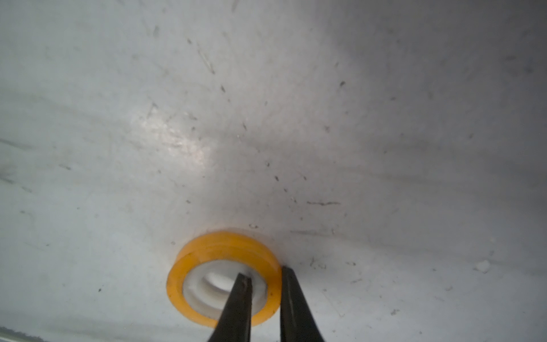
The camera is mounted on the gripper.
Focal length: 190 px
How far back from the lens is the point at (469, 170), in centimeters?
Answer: 7.3 cm
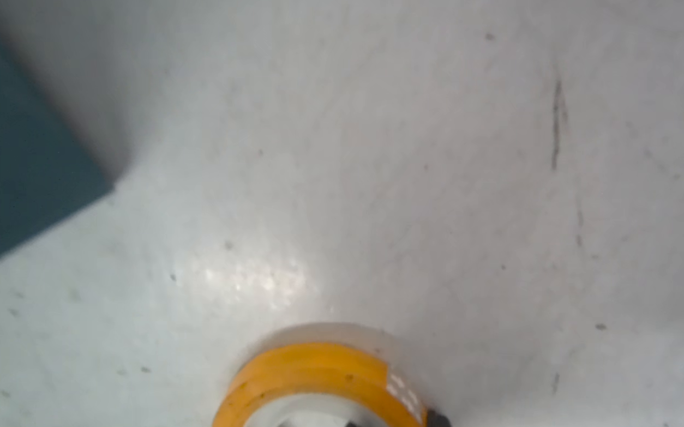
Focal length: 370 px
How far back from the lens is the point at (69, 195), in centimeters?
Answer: 7.3 cm
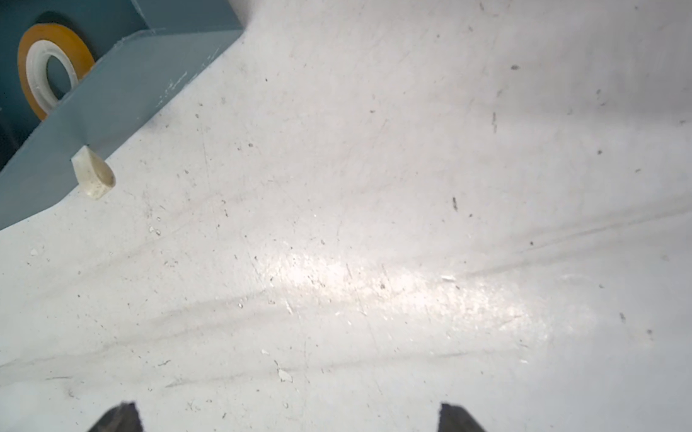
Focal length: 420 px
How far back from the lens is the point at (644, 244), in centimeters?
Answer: 15.6 cm
